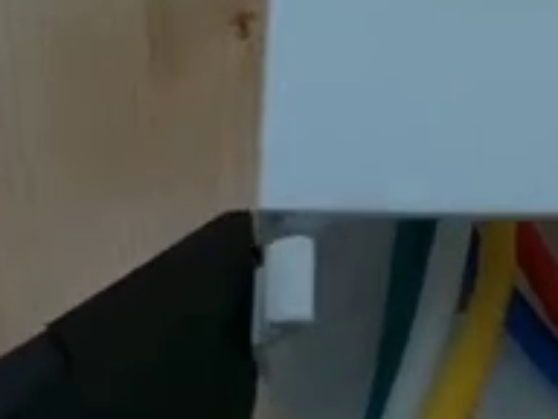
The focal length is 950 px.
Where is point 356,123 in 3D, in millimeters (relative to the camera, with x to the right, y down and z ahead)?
(8, -9, 96)

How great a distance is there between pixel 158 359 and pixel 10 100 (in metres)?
0.091

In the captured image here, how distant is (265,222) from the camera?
0.304 ft

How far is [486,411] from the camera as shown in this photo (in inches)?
5.08

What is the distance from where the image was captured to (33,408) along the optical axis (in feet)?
0.222

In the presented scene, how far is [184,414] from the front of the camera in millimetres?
85

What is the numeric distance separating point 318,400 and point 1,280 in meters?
0.050

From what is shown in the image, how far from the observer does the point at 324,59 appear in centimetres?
9.9

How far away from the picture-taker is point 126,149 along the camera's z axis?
5.97 inches

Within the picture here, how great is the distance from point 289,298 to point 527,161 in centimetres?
2.7

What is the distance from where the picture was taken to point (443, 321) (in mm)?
115

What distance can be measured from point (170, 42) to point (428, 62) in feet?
0.236

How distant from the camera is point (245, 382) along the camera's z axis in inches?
4.02

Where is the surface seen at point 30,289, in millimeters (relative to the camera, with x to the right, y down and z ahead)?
(-35, 11, 143)

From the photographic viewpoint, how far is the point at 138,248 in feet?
0.474

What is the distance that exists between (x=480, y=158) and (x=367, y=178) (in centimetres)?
1.2

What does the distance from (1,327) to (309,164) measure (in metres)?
0.066

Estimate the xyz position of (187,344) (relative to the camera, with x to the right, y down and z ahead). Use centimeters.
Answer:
(-0.7, 1.1, 8.4)
